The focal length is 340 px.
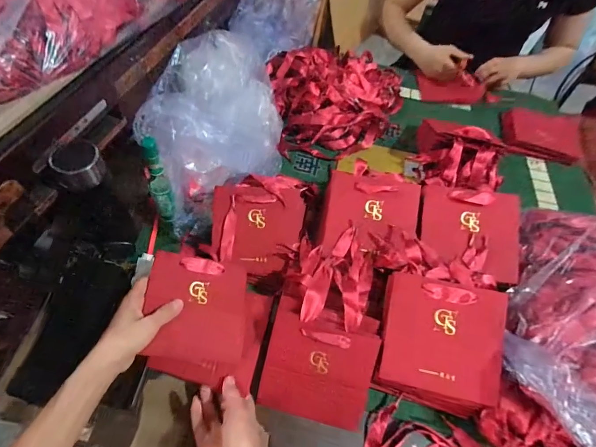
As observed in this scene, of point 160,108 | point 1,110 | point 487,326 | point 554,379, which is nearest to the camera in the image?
point 1,110

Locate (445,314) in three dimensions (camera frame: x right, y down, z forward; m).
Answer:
(0.189, 0.119, 0.464)

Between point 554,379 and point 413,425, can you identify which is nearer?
point 554,379

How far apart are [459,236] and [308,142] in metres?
0.344

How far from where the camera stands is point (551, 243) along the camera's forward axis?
21.73 inches

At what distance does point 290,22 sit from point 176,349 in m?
0.813

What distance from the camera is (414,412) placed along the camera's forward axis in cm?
50.2

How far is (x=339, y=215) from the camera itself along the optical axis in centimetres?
54.6

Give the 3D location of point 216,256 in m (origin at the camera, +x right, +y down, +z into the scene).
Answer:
(-0.129, 0.051, 0.512)

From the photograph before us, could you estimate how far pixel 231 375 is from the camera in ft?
1.457

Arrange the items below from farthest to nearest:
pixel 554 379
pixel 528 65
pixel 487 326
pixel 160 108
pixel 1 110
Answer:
pixel 528 65
pixel 160 108
pixel 487 326
pixel 554 379
pixel 1 110

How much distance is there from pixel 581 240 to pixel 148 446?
2.175 ft

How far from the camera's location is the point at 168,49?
1.847 ft

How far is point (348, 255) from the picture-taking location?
0.534 metres

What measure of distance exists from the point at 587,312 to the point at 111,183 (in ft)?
2.299

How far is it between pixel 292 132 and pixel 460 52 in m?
0.488

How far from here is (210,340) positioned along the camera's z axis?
453 mm

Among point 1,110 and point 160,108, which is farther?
point 160,108

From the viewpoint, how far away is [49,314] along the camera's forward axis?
47.6cm

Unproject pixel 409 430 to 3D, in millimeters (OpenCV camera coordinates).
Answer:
(145, 276, 468)

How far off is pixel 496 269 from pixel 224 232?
16.00 inches

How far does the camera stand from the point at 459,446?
0.474 m

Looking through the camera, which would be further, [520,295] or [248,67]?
[248,67]
